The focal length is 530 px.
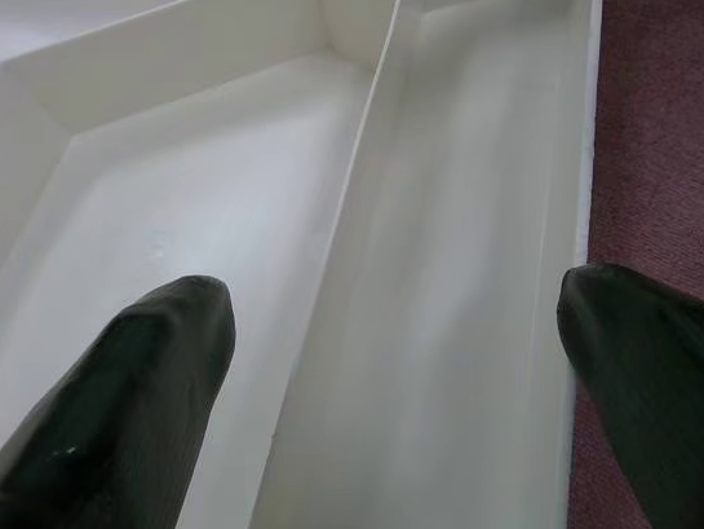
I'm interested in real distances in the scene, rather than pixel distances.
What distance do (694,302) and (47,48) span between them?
0.22 metres

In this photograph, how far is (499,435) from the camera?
13.3cm

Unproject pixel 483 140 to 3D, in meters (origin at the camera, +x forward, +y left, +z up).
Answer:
(0.177, -0.045, 0.042)

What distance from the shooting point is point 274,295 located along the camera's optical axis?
0.16 meters

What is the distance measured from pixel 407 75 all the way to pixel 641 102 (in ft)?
0.27

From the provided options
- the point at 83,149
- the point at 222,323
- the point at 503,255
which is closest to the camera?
the point at 222,323

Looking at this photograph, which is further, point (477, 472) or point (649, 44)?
point (649, 44)

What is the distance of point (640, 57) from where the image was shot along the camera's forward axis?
0.623 feet

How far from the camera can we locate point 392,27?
0.552 ft

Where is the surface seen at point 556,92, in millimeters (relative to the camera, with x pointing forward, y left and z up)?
(177, -70, 59)

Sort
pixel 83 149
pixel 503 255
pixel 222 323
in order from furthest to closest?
pixel 83 149 → pixel 503 255 → pixel 222 323

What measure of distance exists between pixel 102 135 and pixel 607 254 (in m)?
0.20

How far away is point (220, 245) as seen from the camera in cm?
17.7

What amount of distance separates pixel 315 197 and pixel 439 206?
0.134ft

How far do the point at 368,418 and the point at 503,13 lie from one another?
15.6cm

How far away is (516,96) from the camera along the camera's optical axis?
0.18 meters

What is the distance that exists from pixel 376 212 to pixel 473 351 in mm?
55

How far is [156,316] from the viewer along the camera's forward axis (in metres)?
0.07

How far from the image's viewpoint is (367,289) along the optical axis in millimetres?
160

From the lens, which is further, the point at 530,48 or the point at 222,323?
the point at 530,48

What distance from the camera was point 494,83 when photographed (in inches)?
7.33

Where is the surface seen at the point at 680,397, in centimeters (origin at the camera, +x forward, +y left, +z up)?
(6.9, -4.3, -1.7)
